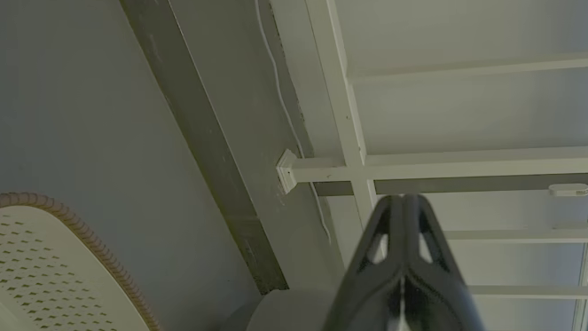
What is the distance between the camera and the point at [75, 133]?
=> 59.0 centimeters
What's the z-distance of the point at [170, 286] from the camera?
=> 72.3 centimeters
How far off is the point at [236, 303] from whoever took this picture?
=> 88.1 centimeters
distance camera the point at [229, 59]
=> 77.0 centimeters
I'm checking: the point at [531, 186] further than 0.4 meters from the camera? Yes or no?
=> Yes
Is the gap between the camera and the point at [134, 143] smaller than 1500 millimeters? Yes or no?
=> Yes
